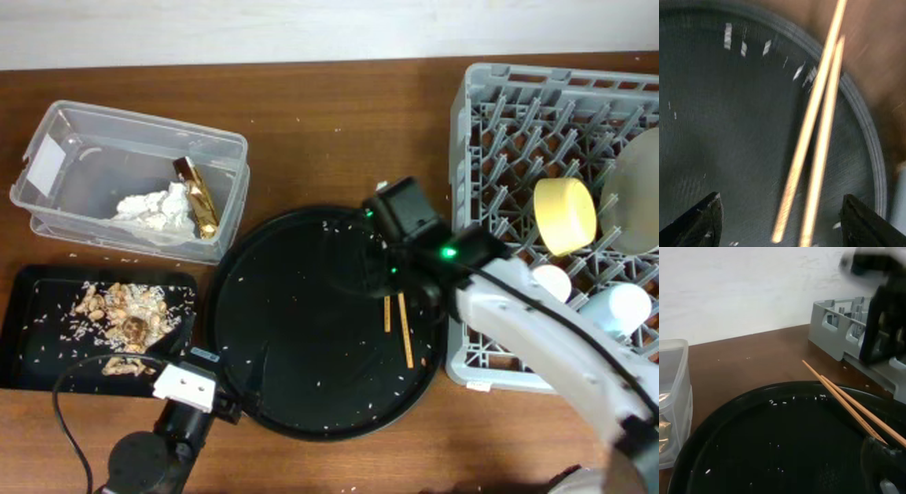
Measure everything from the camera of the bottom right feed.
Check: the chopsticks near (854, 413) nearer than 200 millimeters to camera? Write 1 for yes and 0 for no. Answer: 0
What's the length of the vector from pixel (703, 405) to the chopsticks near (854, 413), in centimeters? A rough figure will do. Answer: ~25 centimeters
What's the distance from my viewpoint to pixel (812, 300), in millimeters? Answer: ~744 millimeters
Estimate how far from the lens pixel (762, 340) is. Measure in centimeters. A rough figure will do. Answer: ~64 centimeters
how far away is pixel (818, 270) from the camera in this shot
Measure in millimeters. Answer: ~706 millimeters
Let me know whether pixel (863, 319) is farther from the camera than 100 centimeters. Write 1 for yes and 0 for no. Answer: 0
